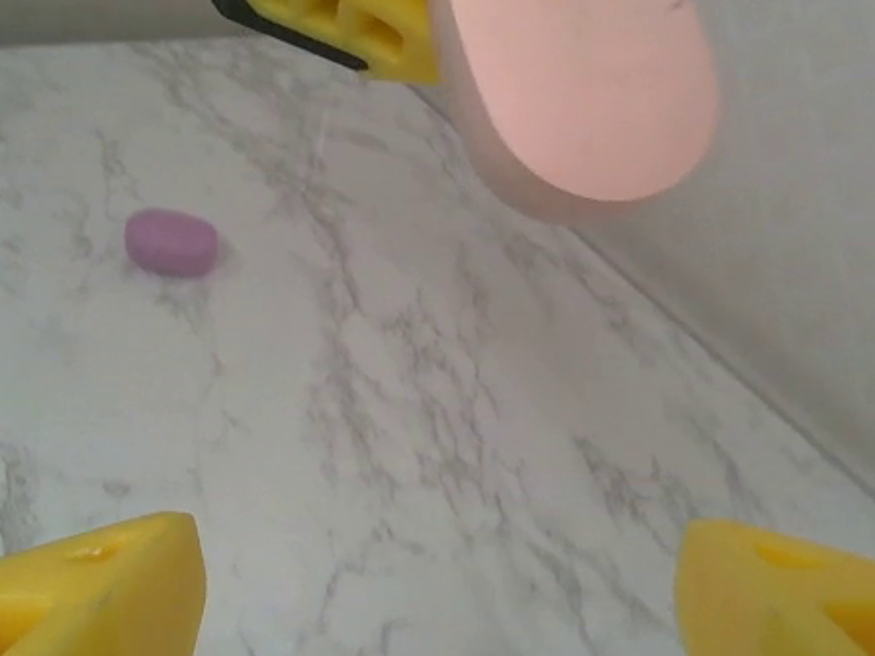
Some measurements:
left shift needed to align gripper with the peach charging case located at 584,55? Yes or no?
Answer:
no
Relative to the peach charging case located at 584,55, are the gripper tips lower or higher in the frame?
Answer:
lower
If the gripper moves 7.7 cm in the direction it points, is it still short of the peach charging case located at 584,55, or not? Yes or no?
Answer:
no
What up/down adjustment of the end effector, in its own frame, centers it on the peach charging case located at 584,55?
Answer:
up 4.9 cm
